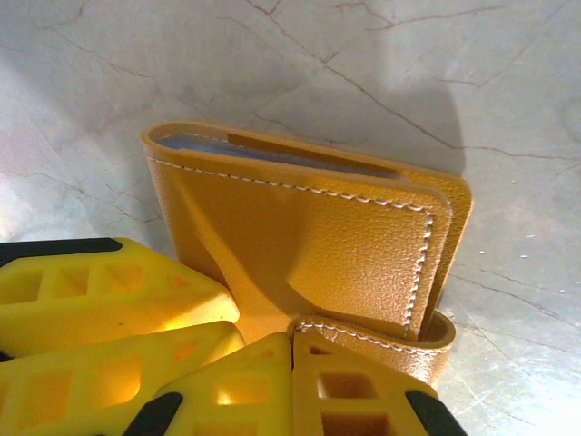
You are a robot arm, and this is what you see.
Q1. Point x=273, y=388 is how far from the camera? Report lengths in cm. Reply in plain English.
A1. It's roughly 6.5 centimeters from the lens.

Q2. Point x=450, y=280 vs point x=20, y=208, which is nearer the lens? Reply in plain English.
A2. The closer one is point x=450, y=280.

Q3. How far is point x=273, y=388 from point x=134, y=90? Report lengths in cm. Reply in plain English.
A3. About 8.5 centimeters apart.

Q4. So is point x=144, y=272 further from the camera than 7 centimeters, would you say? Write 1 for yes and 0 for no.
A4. 1

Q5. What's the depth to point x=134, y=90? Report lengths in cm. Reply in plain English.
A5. Roughly 9.9 centimeters.

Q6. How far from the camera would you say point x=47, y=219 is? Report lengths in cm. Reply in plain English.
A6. Around 17.0 centimeters.

